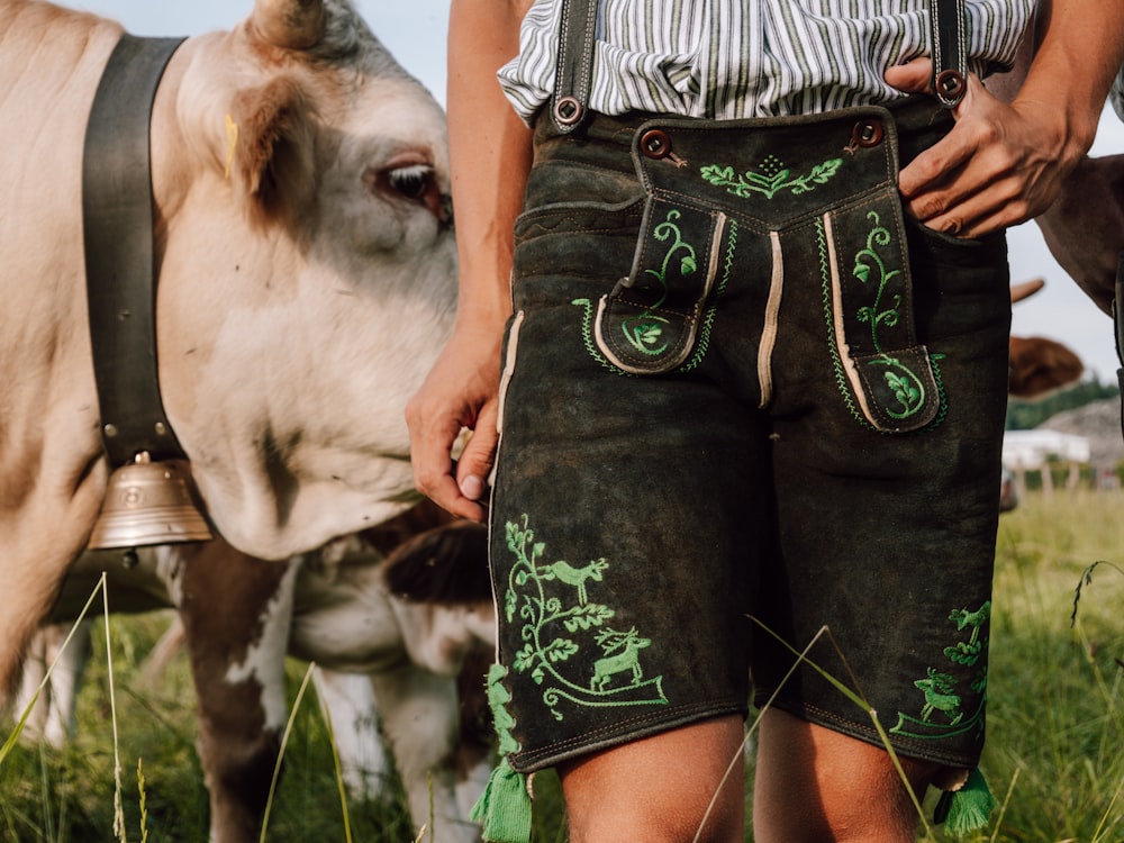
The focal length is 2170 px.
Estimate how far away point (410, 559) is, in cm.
329.5
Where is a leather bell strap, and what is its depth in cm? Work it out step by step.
Pixel: (126, 251)
Endpoints: (123, 35), (126, 460)
Apparent size = √((126 - 123)² + (460 - 35)²) = 425 px
True size ≈ 46.5 cm
Distance = focal length × true size / apparent size = 2170 × 46.5 / 425 = 237.4 cm
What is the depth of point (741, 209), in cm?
150.0
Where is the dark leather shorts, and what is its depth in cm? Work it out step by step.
Pixel: (748, 437)
Endpoints: (739, 712), (752, 123)
Apparent size = √((752 - 739)² + (712 - 123)²) = 589 px
True size ≈ 41.0 cm
Distance = focal length × true size / apparent size = 2170 × 41.0 / 589 = 151.1 cm
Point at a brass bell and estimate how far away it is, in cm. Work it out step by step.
Pixel: (148, 507)
Endpoints: (98, 516), (195, 500)
Apparent size = √((195 - 98)² + (516 - 500)²) = 98 px
True size ≈ 10.7 cm
Distance = focal length × true size / apparent size = 2170 × 10.7 / 98 = 236.9 cm
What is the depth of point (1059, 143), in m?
1.549
